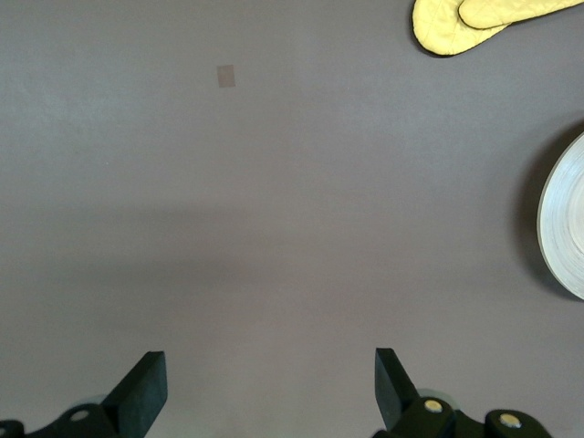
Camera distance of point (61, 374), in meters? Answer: Roughly 0.601 meters
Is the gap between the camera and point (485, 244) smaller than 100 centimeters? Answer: Yes
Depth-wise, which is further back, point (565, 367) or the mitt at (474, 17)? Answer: Point (565, 367)
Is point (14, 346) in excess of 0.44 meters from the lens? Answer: Yes
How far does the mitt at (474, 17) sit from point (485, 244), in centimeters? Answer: Roughly 32.4 centimeters
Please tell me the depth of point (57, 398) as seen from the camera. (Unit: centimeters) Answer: Roughly 61.1 centimeters
